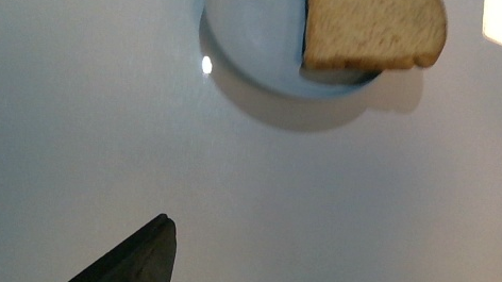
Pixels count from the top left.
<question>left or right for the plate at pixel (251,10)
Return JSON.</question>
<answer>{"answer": "left"}</answer>
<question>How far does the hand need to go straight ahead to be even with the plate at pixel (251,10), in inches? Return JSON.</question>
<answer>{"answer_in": 13.9}</answer>
